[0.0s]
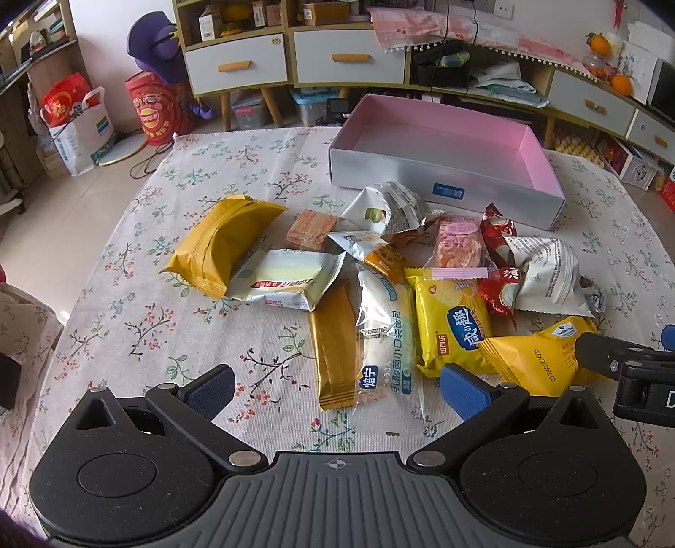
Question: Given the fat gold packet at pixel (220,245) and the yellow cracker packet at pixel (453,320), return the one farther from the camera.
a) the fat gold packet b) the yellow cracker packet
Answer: a

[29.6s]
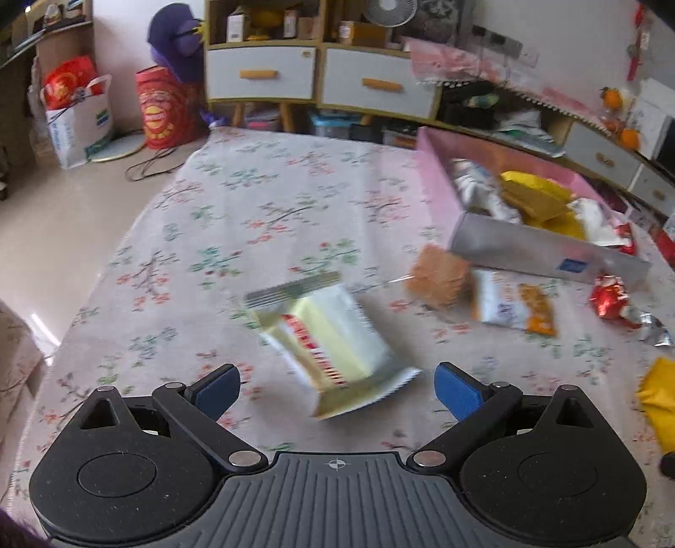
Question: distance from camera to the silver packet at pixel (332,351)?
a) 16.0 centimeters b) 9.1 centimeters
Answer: a

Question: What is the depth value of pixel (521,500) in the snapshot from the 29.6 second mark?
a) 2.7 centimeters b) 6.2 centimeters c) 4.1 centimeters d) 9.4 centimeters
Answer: c

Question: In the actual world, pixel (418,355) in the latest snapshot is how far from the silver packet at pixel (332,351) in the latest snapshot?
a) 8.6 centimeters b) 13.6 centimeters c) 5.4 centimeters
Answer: c

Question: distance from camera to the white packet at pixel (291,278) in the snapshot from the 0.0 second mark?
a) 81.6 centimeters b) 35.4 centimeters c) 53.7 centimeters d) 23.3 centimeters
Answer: d

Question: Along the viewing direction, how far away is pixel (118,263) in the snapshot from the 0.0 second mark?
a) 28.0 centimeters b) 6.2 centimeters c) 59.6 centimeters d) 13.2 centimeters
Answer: a

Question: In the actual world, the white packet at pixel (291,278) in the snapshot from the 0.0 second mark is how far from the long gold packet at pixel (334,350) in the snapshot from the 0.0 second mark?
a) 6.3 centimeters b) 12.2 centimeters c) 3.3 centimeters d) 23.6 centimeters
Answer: a

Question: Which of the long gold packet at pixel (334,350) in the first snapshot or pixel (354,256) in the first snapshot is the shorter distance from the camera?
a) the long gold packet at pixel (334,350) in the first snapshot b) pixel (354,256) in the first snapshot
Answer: a

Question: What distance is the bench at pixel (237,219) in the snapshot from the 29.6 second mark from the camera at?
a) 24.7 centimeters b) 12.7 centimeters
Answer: a

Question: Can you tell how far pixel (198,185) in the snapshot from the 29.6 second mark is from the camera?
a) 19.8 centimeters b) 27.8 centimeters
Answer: b

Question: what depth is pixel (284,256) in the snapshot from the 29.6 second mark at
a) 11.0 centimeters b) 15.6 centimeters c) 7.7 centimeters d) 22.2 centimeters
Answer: d

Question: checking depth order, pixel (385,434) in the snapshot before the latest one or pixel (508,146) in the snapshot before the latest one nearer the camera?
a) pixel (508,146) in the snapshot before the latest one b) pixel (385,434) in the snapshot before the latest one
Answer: b

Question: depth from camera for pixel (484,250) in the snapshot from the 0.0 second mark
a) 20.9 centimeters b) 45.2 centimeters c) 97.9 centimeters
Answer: a

